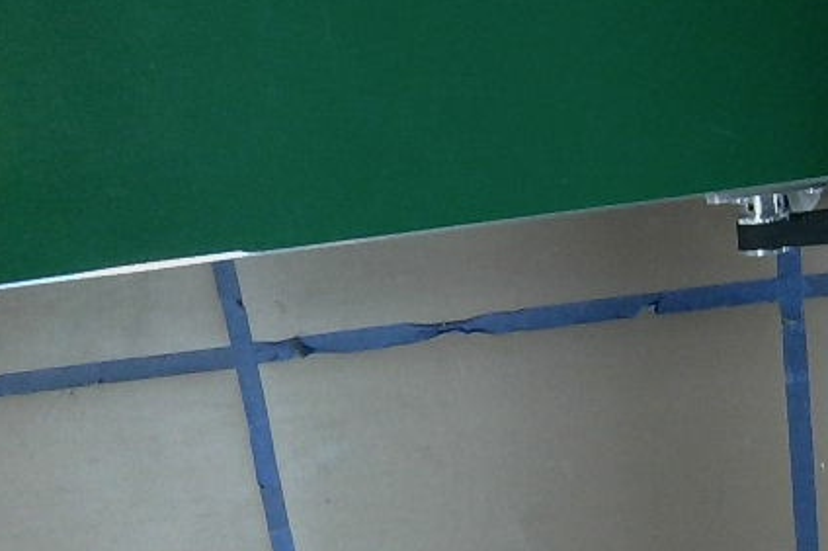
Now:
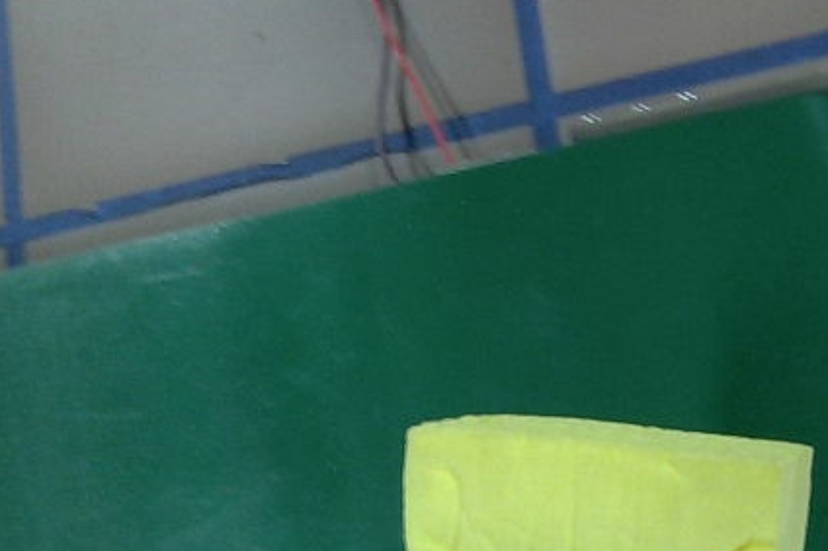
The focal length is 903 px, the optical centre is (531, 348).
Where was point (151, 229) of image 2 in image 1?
out of view
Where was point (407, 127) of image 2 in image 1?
out of view
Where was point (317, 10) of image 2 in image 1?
out of view
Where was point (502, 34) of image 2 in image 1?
out of view
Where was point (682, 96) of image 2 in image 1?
out of view
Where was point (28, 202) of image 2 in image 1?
out of view
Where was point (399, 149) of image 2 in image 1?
out of view
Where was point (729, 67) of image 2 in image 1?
out of view
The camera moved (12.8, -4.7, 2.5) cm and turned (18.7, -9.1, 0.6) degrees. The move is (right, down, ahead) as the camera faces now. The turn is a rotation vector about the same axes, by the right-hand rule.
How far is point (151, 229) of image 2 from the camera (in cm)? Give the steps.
Same point in image 1: out of view, so can't triangulate
Depth by eye: about 37.4 cm
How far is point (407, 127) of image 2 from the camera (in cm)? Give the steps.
Same point in image 1: out of view, so can't triangulate
Depth by eye: about 35.2 cm
